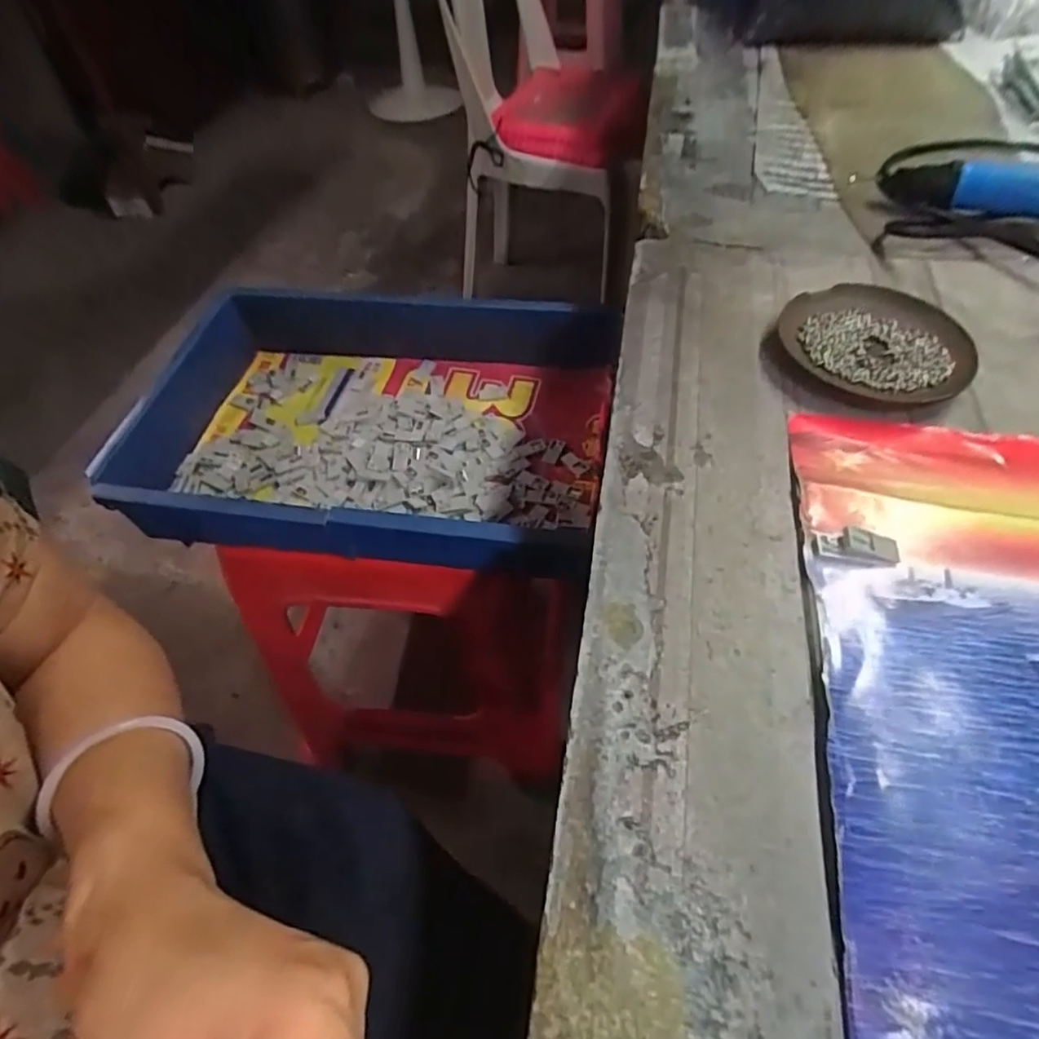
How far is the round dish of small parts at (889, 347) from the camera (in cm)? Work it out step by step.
Opposite edges: (780, 310), (976, 376)
Physical size ≈ 13.2 cm
Size in the image = √((976 - 780)² + (376 - 310)²) = 207 px
Focal length ≈ 630 px
Depth = focal length · physical size / size in the image = 630 · 13.2 / 207 = 40.2 cm
